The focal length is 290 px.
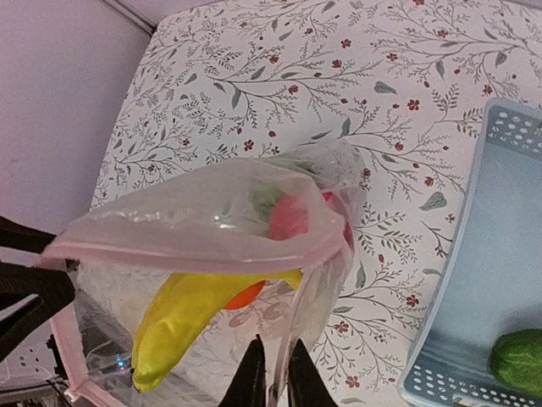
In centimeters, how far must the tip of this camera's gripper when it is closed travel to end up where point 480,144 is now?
24.2

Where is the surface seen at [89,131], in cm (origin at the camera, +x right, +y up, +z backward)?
(-44.0, 16.8, -58.4)

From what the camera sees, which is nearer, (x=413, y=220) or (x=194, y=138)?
(x=413, y=220)

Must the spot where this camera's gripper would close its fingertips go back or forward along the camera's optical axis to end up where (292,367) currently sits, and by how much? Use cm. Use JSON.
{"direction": "back", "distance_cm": 2.1}

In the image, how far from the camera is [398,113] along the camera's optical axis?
32.7 cm

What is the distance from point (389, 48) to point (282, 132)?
19.9 cm

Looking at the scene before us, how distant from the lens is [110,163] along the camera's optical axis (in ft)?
1.87

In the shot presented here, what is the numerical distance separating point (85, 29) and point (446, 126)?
750mm

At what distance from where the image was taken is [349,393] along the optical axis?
0.959 ft

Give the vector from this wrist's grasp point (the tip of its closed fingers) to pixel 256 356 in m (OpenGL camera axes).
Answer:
(-0.006, 0.006, 0.015)

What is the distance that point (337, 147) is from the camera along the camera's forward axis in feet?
1.16

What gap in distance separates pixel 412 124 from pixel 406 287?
19.5 cm

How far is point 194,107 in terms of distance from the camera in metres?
0.48

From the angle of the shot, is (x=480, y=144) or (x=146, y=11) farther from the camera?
(x=146, y=11)

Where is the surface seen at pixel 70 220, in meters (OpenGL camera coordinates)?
(-0.486, -0.044, -0.578)

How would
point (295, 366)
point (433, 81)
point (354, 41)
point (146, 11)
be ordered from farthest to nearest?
point (146, 11) > point (354, 41) > point (433, 81) > point (295, 366)

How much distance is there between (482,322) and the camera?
0.24 metres

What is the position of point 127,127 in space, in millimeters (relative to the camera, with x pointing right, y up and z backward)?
(-317, 162, -565)

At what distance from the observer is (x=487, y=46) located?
281mm

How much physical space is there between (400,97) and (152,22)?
667 mm

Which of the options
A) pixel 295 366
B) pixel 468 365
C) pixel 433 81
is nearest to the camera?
pixel 295 366

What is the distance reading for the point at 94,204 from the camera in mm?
575

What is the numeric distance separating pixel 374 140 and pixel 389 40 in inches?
6.33

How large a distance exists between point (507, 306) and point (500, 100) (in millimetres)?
219

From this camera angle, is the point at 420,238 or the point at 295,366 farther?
the point at 420,238

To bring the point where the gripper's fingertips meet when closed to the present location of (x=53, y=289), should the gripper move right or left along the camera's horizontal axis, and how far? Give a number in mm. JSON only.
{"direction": "left", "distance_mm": 95}

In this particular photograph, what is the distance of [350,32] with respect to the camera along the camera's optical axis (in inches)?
14.73
